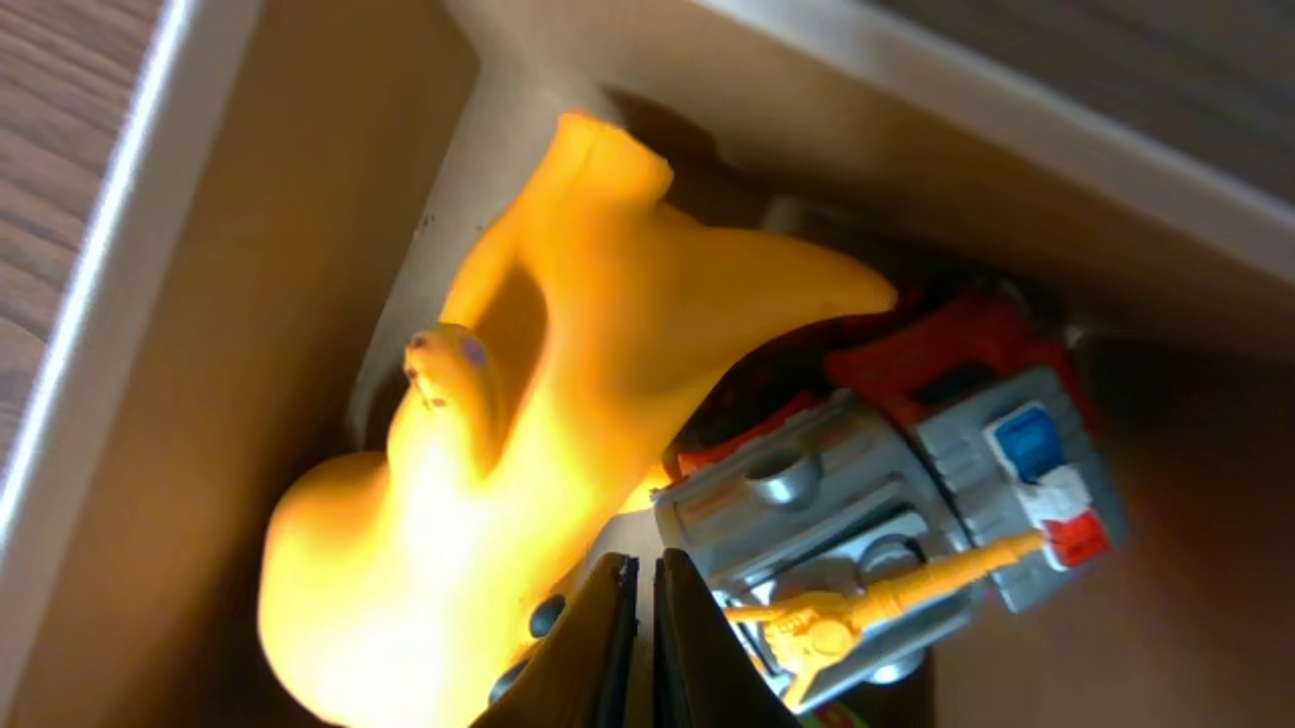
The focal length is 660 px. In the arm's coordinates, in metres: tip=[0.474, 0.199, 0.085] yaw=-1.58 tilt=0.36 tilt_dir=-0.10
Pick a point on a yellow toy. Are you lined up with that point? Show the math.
Yellow toy: pixel (614, 302)
Where the gripper would land: (630, 462)
Error right in the picture ≈ -0.004 m
Error up in the picture ≈ 0.043 m
Picture right, in the arm's axes = (cos(yaw), sin(yaw)) = (cos(-1.58), sin(-1.58)) = (-0.009, -1.000)
Picture up, in the arm's axes = (-sin(yaw), cos(yaw)) = (1.000, -0.009)
Move = error right × picture right + error up × picture up = -0.004 × (-0.009, -1.000) + 0.043 × (1.000, -0.009) = (0.043, 0.004) m
Target = tip + move = (0.474, 0.199) + (0.043, 0.004) = (0.517, 0.203) m
Distance to move = √(0.043² + 0.004²) = 0.043 m
Lined up (within 0.02 m)? 0.043 ≥ 0.02, so no
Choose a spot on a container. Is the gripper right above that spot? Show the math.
Container: pixel (268, 138)
Where the gripper would land: (630, 462)
Error right in the picture ≈ -0.061 m
Error up in the picture ≈ 0.068 m
Picture right, in the arm's axes = (cos(yaw), sin(yaw)) = (cos(-1.58), sin(-1.58)) = (-0.009, -1.000)
Picture up, in the arm's axes = (-sin(yaw), cos(yaw)) = (1.000, -0.009)
Move = error right × picture right + error up × picture up = -0.061 × (-0.009, -1.000) + 0.068 × (1.000, -0.009) = (0.069, 0.060) m
Target = tip + move = (0.474, 0.199) + (0.069, 0.060) = (0.543, 0.259) m
Distance to move = √(0.069² + 0.060²) = 0.091 m
Lined up (within 0.02 m)? 0.091 ≥ 0.02, so no
